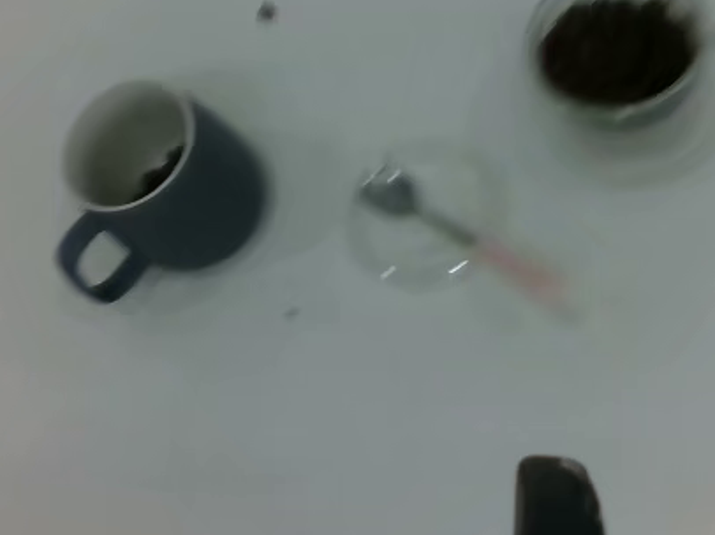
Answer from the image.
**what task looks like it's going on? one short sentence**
it looks like some dark, crumbly stuff is being moved between a bowl and a mug.

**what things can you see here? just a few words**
a mug, a spoon, a clear round dish, a bowl of dark stuff

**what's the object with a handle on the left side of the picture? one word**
mug

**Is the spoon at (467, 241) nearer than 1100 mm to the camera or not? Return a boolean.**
true

